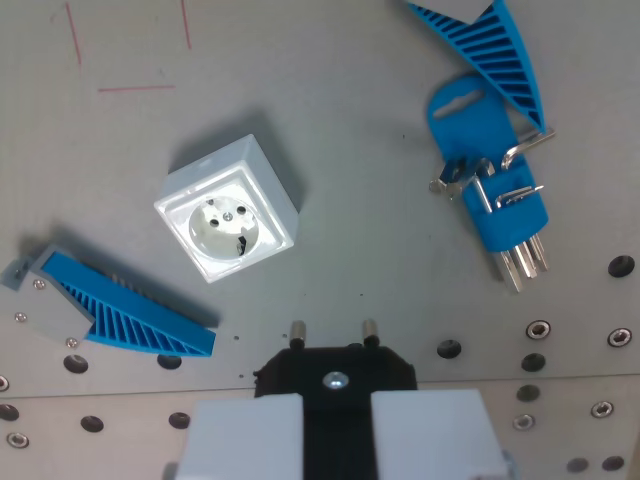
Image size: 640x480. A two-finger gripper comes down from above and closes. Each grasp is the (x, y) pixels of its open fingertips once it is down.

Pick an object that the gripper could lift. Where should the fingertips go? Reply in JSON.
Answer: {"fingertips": [[455, 229], [551, 172]]}

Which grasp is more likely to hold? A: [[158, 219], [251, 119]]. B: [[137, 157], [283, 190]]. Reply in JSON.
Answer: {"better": "A", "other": "finger_hits_object"}

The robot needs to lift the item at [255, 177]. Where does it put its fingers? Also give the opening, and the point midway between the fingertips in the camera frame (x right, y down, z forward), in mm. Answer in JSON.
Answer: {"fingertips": [[164, 224], [286, 159]], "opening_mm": 89, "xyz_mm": [-61, -32, 375]}

